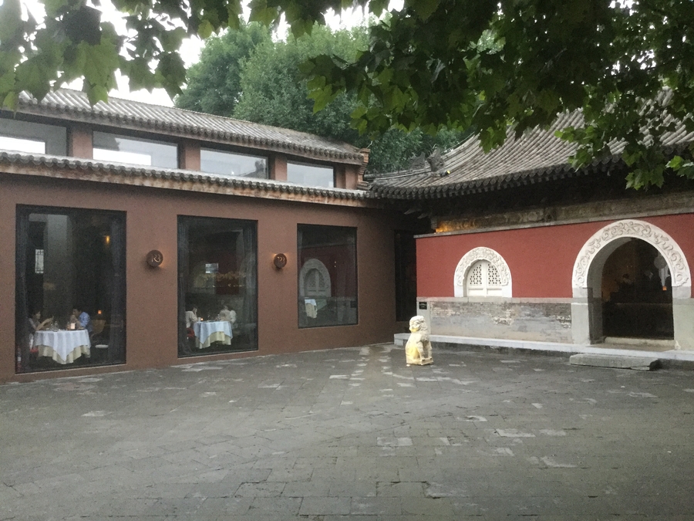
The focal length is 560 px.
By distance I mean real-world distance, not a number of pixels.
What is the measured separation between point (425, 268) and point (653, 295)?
4929 mm

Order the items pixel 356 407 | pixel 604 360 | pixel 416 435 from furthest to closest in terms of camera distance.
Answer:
pixel 604 360
pixel 356 407
pixel 416 435

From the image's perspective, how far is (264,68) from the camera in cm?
2170

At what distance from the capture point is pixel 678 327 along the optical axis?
29.7 feet

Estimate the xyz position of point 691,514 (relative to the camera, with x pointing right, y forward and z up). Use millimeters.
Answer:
(1997, 3270, -1471)

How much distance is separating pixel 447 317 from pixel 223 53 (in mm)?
18600

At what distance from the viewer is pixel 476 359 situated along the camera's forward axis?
10.4m

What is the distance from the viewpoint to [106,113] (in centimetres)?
1012

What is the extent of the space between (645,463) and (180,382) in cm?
628

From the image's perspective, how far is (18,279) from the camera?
867 cm

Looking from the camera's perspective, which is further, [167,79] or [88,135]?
[88,135]

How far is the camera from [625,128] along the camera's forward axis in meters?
4.80

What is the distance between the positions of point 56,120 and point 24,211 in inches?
74.3

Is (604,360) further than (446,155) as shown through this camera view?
No

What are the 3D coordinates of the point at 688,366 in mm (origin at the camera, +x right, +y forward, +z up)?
(5146, 8484, -1590)

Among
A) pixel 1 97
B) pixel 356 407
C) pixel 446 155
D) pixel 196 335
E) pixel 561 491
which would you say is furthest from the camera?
pixel 446 155

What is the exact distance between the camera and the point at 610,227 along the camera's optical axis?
983 centimetres

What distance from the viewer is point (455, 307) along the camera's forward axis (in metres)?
12.1

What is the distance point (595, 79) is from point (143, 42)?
2.70 meters

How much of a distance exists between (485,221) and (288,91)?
38.5 feet

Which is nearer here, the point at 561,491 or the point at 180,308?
the point at 561,491

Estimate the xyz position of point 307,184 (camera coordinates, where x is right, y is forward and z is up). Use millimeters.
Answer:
(-961, 13648, 1848)

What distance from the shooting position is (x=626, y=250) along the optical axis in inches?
505
